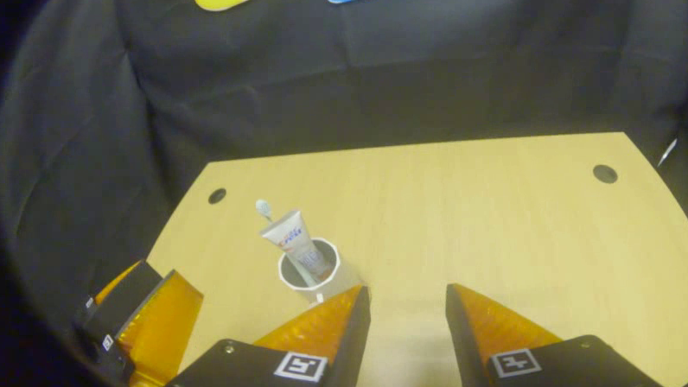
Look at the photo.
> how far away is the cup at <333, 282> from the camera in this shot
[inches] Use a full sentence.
The distance from the camera to the cup at <333, 282> comes out to 11.8 inches.
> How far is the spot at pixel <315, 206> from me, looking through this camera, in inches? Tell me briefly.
The depth of the spot at pixel <315, 206> is 20.4 inches.
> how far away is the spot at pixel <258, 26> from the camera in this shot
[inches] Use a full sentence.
The distance from the camera to the spot at pixel <258, 26> is 20.4 inches.
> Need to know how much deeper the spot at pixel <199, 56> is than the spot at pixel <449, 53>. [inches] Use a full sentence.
The depth of the spot at pixel <199, 56> exceeds that of the spot at pixel <449, 53> by 5.8 inches.
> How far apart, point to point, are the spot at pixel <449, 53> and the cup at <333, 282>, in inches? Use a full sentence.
A straight line from the spot at pixel <449, 53> to the cup at <333, 282> would be 19.7 inches long.
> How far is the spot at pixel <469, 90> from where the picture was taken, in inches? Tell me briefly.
The spot at pixel <469, 90> sits 19.8 inches from the camera.
